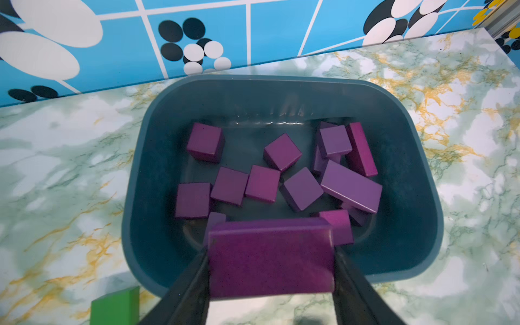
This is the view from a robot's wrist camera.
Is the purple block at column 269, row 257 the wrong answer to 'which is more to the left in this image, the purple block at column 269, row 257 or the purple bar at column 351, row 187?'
no

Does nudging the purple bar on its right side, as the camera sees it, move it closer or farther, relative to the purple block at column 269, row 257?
closer

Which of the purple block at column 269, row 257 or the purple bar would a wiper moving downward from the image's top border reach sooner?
the purple bar

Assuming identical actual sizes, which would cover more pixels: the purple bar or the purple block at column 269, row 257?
the purple block

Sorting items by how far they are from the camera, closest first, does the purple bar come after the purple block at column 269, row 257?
yes

